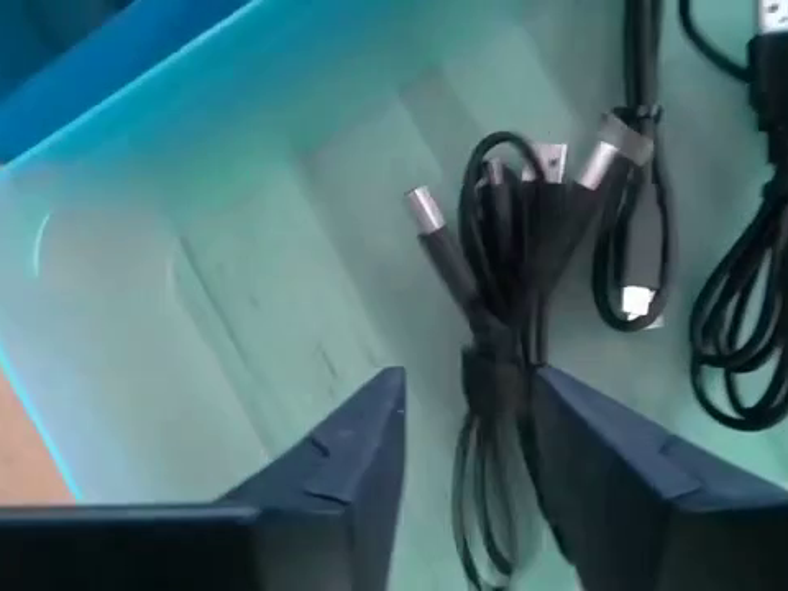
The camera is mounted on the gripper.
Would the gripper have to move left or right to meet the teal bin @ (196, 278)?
Left
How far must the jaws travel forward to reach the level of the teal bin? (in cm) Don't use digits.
Eight centimetres
